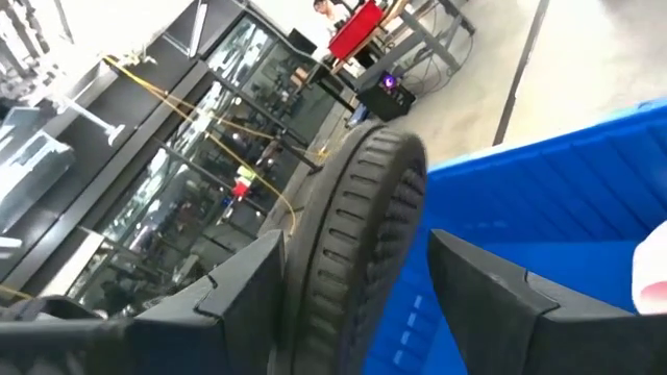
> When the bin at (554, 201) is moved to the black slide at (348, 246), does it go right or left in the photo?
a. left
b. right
a. left
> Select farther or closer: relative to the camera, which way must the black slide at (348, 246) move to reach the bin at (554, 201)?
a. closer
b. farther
b. farther
